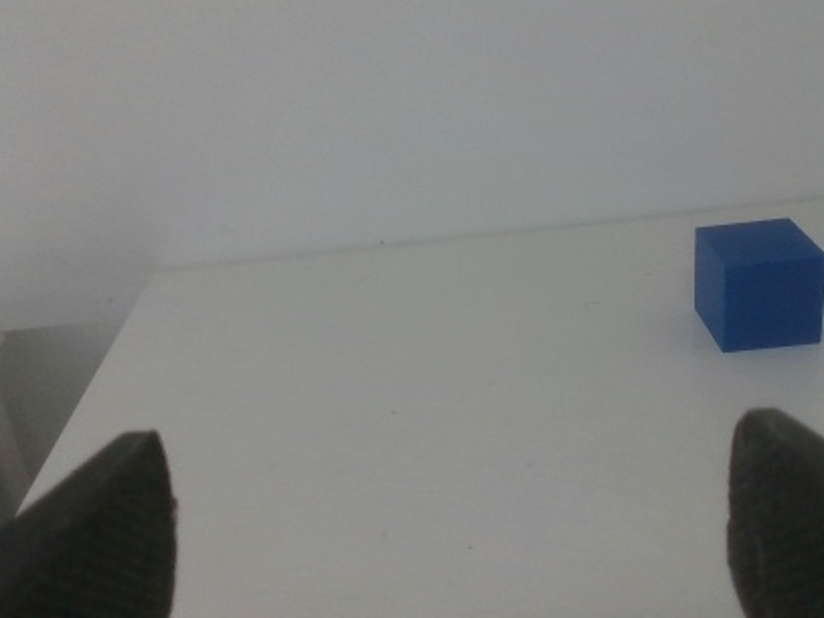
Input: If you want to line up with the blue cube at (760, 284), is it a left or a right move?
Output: Going by the photo, right.
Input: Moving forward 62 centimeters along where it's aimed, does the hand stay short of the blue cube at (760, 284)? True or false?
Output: false
